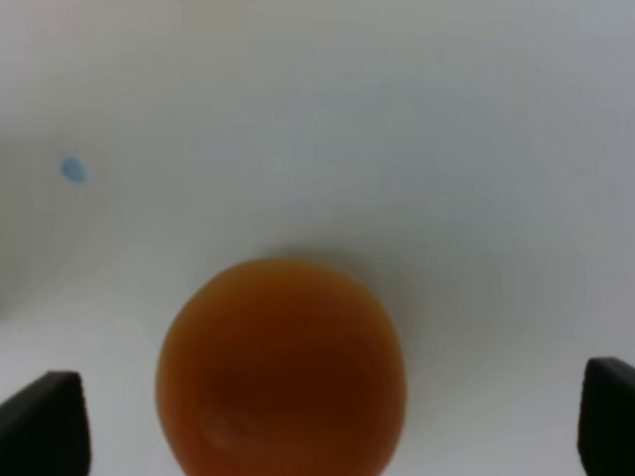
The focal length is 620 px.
Work out how far pixel x=408, y=447 is from the camera's viewpoint. I need it in cm.
Answer: I'd estimate 19.3 cm.
Can you tell how far pixel x=511, y=250 is from the camera? I need it in cm.
Answer: About 18.6 cm from the camera.
Compared to pixel x=634, y=439, how much farther from the lens is pixel x=30, y=168? I need it in cm.
Answer: About 9.3 cm.
Length of the straight line joining pixel x=143, y=227 and pixel x=408, y=447? I need it in cm.
Answer: Roughly 10.7 cm.
What's the camera's distance to pixel x=96, y=246? I need it in cm.
Answer: Approximately 19.5 cm.
distance from camera to pixel x=431, y=182? I need it in cm.
Answer: 18.5 cm, roughly.
Where along the depth axis is pixel x=143, y=227, counting from the camera? I need it in cm.
Answer: Roughly 19.3 cm from the viewpoint.
Give the 3D distance separating pixel x=96, y=246 and pixel x=431, y=182. I need it in cm.
Answer: ~10.5 cm
